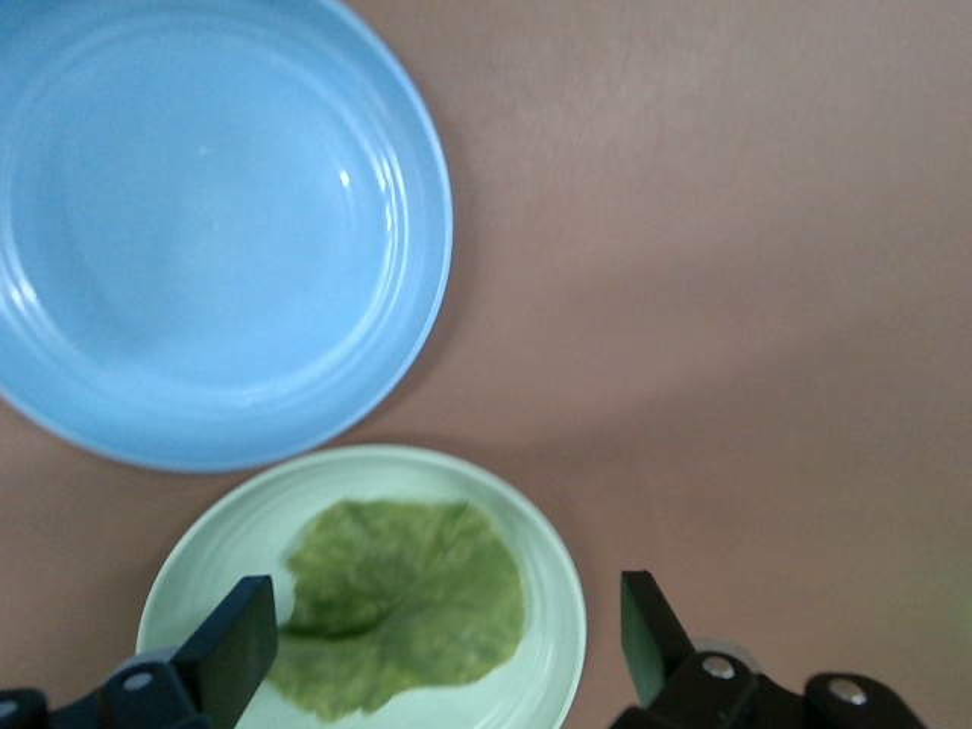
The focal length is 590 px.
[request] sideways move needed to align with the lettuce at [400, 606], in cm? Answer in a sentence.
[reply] The horizontal offset in the image from the tool tip to the lettuce at [400, 606] is 3.1 cm to the left.
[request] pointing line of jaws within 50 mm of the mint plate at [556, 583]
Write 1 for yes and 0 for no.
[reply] 0
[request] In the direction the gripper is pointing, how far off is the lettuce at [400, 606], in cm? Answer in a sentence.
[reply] Along the tool axis, the lettuce at [400, 606] sits beyond the tool tip by 11.0 cm.
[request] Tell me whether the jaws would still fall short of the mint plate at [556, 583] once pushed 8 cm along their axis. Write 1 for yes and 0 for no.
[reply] 1
